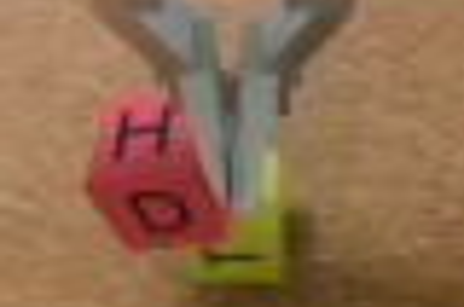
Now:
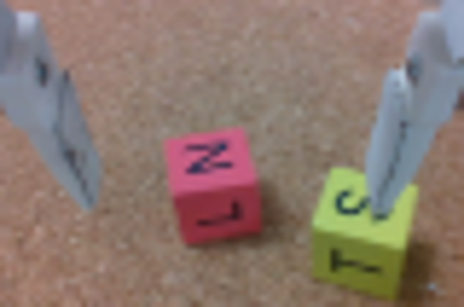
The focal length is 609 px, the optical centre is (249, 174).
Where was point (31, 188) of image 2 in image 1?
out of view
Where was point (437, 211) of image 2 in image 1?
[306, 174]
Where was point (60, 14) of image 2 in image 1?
out of view
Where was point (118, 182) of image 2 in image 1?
out of view
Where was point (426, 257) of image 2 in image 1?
[305, 226]
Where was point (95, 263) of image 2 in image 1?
out of view
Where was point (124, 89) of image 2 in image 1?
out of view
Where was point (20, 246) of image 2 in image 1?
out of view
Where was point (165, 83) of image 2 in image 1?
out of view
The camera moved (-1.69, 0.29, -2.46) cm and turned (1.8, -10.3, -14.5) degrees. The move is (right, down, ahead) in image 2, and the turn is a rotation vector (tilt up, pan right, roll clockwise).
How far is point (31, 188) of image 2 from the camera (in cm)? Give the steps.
Same point in image 1: out of view, so can't triangulate
Depth by eye ≈ 29.5 cm
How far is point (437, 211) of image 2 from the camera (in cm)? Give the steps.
Same point in image 1: (306, 174)
Lens distortion: small
Corrected for the turn = (306, 174) rotated by (-1.8, 10.3, 14.5) degrees = (414, 222)
Shift in x = 414 − 437 = -23 px
Pixels from centre = 414 − 249 = 165 px
Depth = (focal length × move right − pixels from centre × move ahead) / shift = (609 × (-1.69) − 165 × (-2.46)) / (-23) = (-1029.21 − (-405.9)) / (-23) = -623.31 / (-23) = 27.1 cm
